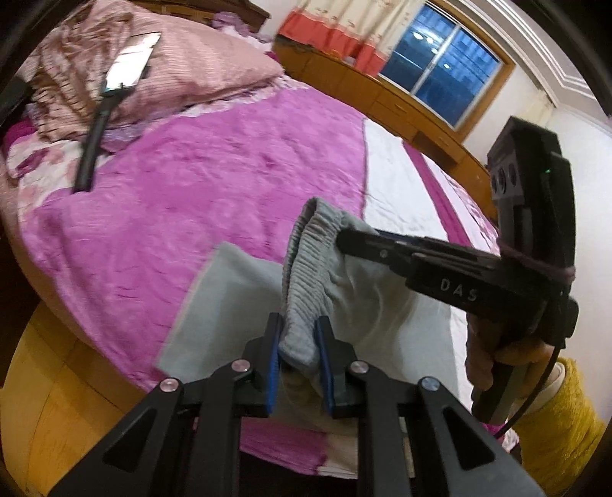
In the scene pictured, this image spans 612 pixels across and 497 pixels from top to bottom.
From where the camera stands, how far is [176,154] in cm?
29.0

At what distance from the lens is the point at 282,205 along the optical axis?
0.32 metres

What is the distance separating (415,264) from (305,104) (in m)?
0.92

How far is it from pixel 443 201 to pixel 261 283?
0.87 meters

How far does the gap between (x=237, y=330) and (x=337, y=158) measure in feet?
1.61

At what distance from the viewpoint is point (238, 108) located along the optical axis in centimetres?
51.9

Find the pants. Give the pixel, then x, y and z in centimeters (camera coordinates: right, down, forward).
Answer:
[306, 283], at (0.6, 1.3, 13.7)

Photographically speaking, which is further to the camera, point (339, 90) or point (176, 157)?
point (339, 90)

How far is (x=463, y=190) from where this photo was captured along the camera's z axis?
1.33 metres

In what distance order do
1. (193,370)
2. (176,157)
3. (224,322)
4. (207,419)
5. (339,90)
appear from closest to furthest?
(207,419) → (193,370) → (224,322) → (176,157) → (339,90)

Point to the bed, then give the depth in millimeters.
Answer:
(214, 184), 294 millimeters

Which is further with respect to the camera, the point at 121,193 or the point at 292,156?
the point at 292,156

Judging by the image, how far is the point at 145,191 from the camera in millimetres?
222

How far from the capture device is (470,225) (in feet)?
2.54

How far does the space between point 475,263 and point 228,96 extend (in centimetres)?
71.5

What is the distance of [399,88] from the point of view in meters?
2.00

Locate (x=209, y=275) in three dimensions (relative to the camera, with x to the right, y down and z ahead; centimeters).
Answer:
(-7.7, 1.3, 19.7)

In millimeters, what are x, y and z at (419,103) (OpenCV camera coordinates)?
(1429, -1828, 2003)

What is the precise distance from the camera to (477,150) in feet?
6.75
